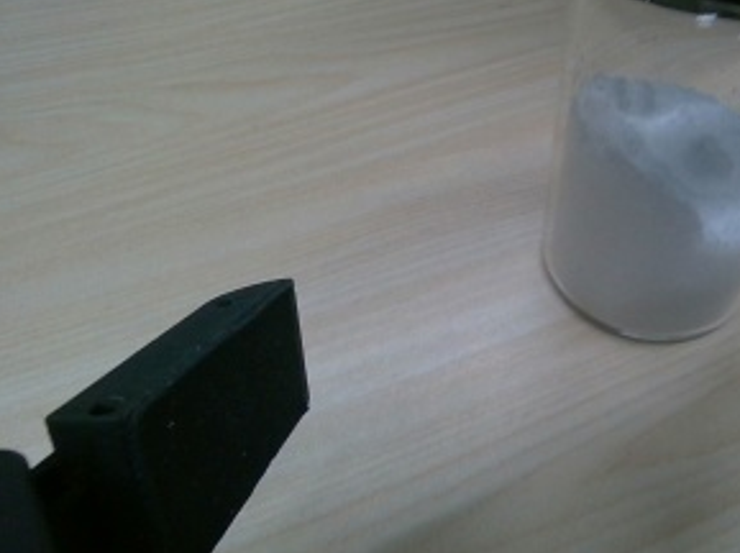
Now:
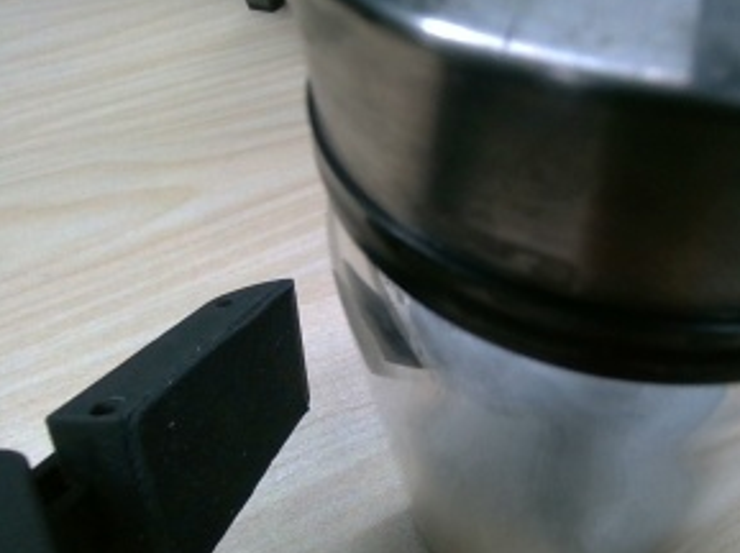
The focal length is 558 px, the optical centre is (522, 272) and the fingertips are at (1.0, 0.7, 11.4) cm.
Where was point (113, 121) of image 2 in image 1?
[280, 27]
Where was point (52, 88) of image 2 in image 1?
[226, 1]
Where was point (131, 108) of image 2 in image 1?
[293, 18]
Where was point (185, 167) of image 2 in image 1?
[345, 60]
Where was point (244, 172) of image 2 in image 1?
[390, 67]
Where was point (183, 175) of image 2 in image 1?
[344, 65]
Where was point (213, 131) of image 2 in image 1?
[365, 35]
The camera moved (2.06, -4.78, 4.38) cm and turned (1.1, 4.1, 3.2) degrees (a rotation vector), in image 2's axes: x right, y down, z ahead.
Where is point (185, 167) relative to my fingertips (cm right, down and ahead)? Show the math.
In image 1: (345, 60)
Lens distortion: small
Without the rotation = (345, 60) rotated by (-1.1, -4.1, -3.2) degrees = (290, 78)
Shift in x = 290 - 185 = 105 px
Pixels from centre = 290 - 522 = -232 px
Depth = (focal length × move right - pixels from centre × move ahead) / shift = (558 × 2.06 - (-232) × 4.38) / 105 = (1149.48 - (-1016.16)) / 105 = 2165.64 / 105 = 20.6 cm
Right of the camera = (x - centre x) × depth / focal length = (185 - 522) × 20.6 / 558 = -12.4 cm
Down from the camera = (y - centre y) × depth / focal length = (167 - 272) × 20.6 / 558 = -3.9 cm
Offset = (right, down, depth) - fingertips = (-12.4, -3.9, 20.6) - (1.0, 0.7, 11.4) = (-13.4, -4.6, 9.2) cm
Is that point where the fingertips would close? no
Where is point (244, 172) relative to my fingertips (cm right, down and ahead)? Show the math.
In image 1: (390, 67)
Lens distortion: small
Without the rotation = (390, 67) rotated by (-1.1, -4.1, -3.2) degrees = (337, 84)
Shift in x = 337 - 244 = 93 px
Pixels from centre = 337 - 522 = -185 px
Depth = (focal length × move right - pixels from centre × move ahead) / shift = (558 × 2.06 - (-185) × 4.38) / 93 = (1149.48 - (-810.3)) / 93 = 1959.78 / 93 = 21.1 cm
Right of the camera = (x - centre x) × depth / focal length = (244 - 522) × 21.1 / 558 = -10.5 cm
Down from the camera = (y - centre y) × depth / focal length = (172 - 272) × 21.1 / 558 = -3.8 cm
Offset = (right, down, depth) - fingertips = (-10.5, -3.8, 21.1) - (1.0, 0.7, 11.4) = (-11.5, -4.5, 9.7) cm
Is that point where the fingertips would close? no
